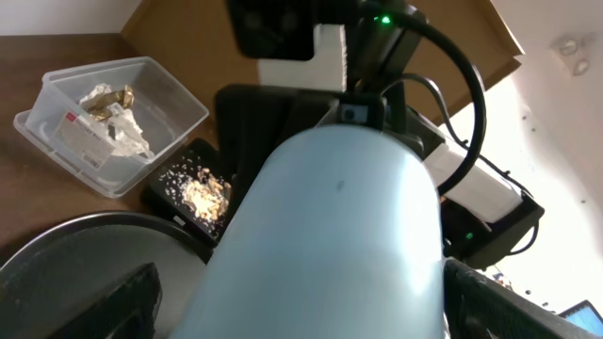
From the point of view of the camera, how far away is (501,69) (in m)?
0.890

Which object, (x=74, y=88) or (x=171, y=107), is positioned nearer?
(x=74, y=88)

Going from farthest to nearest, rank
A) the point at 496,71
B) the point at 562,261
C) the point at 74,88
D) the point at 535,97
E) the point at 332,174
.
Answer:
the point at 562,261 > the point at 535,97 > the point at 496,71 > the point at 74,88 > the point at 332,174

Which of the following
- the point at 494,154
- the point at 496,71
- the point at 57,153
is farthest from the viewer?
the point at 494,154

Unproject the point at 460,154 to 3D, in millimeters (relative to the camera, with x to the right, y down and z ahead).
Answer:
(159, -15, 307)

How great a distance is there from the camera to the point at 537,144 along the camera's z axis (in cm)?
274.6

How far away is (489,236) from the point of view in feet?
1.286

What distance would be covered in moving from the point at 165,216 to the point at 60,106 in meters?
0.232

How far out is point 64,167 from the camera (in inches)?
18.47

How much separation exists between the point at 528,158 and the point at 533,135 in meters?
0.230

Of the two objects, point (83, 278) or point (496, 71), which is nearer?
point (83, 278)

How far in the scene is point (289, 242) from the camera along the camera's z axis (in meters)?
0.079

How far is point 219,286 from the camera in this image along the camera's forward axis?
0.076 metres

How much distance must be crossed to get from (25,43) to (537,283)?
14.459 ft

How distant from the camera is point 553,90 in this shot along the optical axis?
8.343 feet

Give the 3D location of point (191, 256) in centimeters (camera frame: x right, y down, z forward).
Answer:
(-19.9, 15.5, 54.8)

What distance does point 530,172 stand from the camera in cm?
286.1

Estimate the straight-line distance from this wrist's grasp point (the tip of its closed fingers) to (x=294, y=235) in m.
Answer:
0.022

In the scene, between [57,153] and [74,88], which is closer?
[57,153]

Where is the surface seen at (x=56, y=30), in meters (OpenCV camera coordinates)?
(-0.534, -0.303, 0.656)

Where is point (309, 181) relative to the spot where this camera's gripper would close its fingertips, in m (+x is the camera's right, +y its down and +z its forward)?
(0.003, -0.030, 0.002)

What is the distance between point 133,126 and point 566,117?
130.55 inches

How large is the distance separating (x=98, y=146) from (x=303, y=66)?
420mm

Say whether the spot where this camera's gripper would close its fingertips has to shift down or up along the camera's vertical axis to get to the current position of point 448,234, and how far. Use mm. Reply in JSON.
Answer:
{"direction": "down", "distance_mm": 59}

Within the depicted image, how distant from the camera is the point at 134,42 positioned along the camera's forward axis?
878 millimetres

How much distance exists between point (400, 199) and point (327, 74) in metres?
0.097

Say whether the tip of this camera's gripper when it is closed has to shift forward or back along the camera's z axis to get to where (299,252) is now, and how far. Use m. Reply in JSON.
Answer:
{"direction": "back", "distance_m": 0.018}
